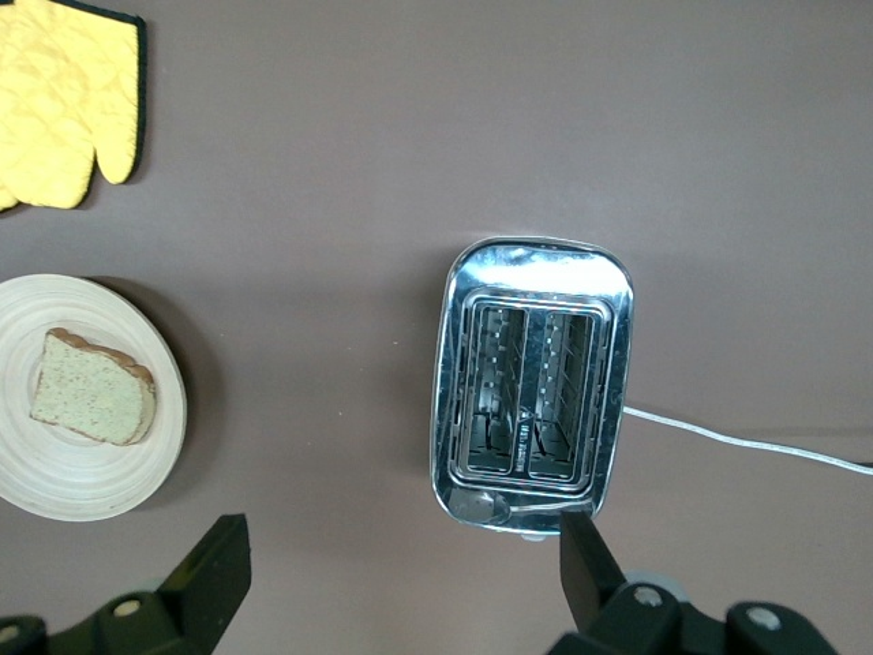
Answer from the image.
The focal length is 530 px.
Prompt: Figure out whether the toaster or the plate is nearer the camera. Tell me briefly.
Response: Going with the toaster.

Prompt: Before I do anything, I need to know how wide the toaster is. Answer in a sentence.
Response: That'd be about 15.3 centimetres.

Prompt: Quick question, how long is the toaster? Tell me briefly.
Response: 24.3 centimetres, roughly.

